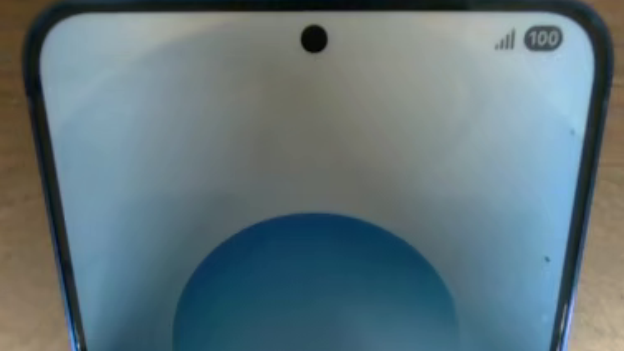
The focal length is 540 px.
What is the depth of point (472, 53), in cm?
6.6
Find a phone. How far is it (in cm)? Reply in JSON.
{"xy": [320, 151], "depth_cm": 7.0}
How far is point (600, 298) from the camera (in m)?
0.16
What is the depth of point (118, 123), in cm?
6.9
